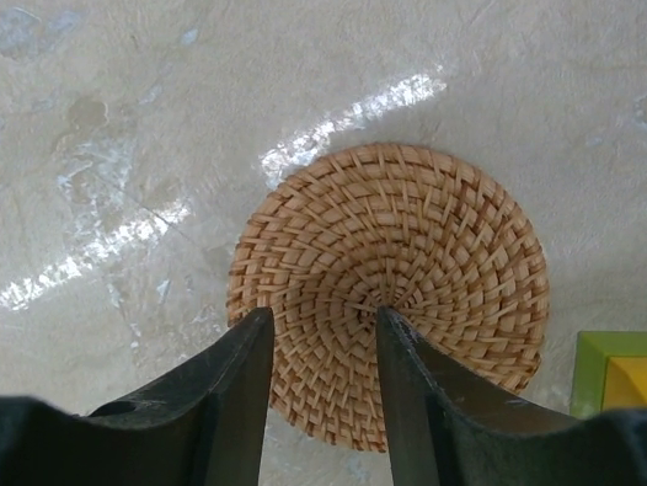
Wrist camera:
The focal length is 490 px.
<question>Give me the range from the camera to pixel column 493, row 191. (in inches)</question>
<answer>Close to 5.9 in.</answer>
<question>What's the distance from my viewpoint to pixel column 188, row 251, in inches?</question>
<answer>About 6.6 in from the camera.</answer>
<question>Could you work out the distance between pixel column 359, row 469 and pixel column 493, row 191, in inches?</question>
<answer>It comes to 4.4 in.</answer>
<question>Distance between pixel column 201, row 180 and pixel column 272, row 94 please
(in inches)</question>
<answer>Estimated: 1.5 in.</answer>
